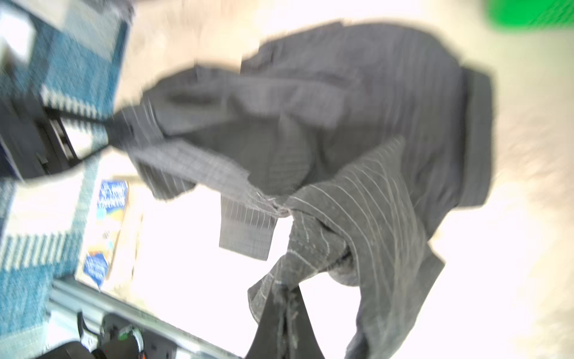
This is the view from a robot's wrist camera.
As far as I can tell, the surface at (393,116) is 29.2 centimetres from the camera.
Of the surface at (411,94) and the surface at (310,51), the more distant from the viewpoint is the surface at (310,51).
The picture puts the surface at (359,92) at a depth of 31.2 centimetres.
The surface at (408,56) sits 29.3 centimetres from the camera.
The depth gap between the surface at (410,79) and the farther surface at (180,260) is 10.9 centimetres.
